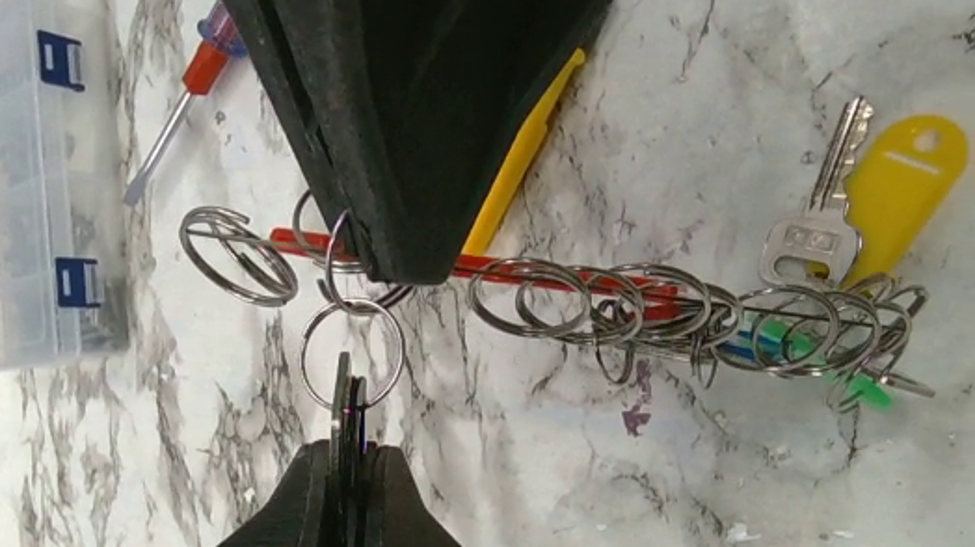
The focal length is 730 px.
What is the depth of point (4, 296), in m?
0.422
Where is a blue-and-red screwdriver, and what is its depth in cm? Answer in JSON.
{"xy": [220, 45], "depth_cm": 32.9}
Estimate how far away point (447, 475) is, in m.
0.288
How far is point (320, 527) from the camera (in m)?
0.098
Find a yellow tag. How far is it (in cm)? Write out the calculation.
Location: (914, 160)
Edge pixels: (857, 172), (925, 220)
Apparent size = sqrt((925 - 857)^2 + (220 - 172)^2) = 83 px
Real size ≈ 2.1 cm
Depth = focal length * real size / apparent size = 730 * 2.1 / 83 = 18.5 cm
